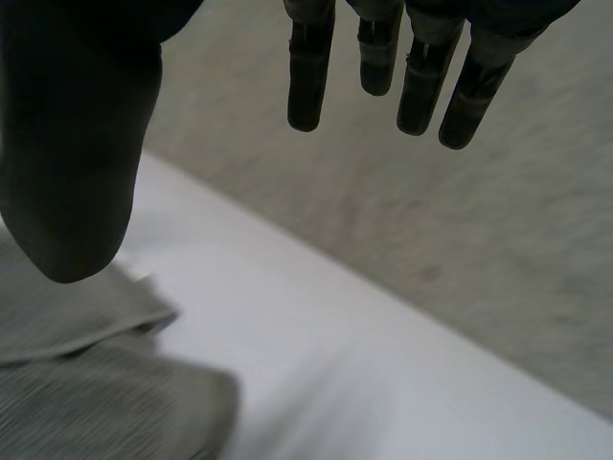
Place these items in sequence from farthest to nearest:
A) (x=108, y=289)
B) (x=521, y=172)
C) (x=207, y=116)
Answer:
(x=207, y=116), (x=521, y=172), (x=108, y=289)

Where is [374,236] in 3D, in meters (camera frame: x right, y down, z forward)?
(0.132, 0.017, 0.693)

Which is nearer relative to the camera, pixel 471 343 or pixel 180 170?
pixel 471 343

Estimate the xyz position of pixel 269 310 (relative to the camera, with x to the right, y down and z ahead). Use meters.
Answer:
(-0.043, 0.109, 0.491)

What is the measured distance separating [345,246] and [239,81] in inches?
15.88

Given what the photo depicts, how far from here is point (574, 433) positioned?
1.652 ft

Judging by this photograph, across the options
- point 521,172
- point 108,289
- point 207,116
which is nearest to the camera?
point 108,289

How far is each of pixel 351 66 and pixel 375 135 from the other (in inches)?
5.16

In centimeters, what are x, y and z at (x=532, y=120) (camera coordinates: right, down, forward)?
(34.0, -15.8, 55.6)

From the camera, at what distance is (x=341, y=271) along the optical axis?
697mm

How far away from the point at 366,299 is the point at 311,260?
125 mm

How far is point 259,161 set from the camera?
0.786 meters

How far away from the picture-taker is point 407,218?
2.170 ft

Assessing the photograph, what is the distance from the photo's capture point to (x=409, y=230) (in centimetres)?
66.3

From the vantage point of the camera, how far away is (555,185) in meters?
0.554

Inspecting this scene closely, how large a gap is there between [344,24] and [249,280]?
476 mm

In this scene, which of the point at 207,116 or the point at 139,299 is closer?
the point at 139,299

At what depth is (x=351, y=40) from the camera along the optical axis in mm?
663

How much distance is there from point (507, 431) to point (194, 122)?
798 millimetres

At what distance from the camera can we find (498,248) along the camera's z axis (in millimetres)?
601

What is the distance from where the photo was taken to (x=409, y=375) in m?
0.480

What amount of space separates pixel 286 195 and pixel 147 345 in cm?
45.6

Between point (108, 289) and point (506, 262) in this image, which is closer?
point (108, 289)
